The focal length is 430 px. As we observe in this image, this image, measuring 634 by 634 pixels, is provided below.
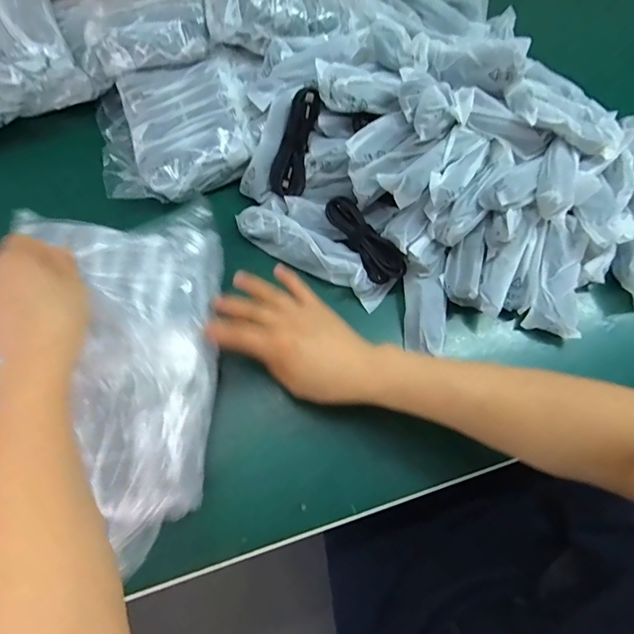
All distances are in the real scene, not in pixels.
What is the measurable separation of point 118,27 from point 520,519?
667mm

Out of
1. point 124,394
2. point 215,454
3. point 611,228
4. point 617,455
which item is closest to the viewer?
point 617,455

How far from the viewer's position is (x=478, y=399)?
33.6 cm

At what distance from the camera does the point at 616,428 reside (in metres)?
0.296

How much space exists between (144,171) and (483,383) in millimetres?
402

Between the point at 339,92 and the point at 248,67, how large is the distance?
0.150 m

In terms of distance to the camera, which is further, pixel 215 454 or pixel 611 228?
pixel 611 228

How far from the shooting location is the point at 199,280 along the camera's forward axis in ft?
1.334

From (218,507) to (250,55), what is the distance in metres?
0.500

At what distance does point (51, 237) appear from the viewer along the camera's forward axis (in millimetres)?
405

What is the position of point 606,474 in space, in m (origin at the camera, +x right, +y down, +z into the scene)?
(0.206, 0.112, 0.304)

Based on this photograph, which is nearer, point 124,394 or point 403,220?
point 124,394

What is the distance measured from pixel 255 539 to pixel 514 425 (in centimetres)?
23.5

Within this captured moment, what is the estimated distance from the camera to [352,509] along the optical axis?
385 millimetres

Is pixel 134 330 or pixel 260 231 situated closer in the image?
pixel 134 330

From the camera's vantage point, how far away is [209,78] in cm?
48.3

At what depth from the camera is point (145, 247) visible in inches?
15.65

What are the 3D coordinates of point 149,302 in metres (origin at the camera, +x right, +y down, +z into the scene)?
(-0.150, -0.013, 0.382)

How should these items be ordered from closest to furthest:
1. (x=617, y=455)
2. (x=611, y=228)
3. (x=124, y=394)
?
(x=617, y=455) → (x=124, y=394) → (x=611, y=228)

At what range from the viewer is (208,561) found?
0.361m

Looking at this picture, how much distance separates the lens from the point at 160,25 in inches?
18.36

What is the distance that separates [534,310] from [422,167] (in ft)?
0.614

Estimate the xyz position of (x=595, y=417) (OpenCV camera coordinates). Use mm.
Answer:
(197, 71, 302)
